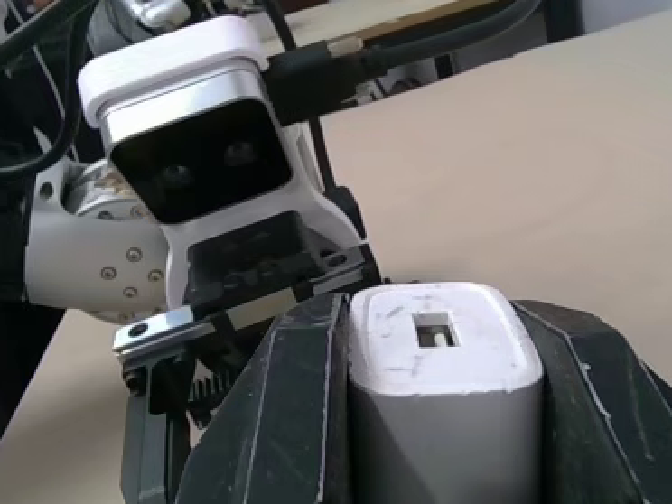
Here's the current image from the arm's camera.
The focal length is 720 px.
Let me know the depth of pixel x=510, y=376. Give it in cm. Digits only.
7.6
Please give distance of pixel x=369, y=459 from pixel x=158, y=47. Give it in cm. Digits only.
13.6
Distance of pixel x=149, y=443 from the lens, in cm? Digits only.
17.0
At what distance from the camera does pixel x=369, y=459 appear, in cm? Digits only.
7.8
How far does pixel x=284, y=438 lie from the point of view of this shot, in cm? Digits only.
6.4
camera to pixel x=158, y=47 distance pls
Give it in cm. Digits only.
18.1
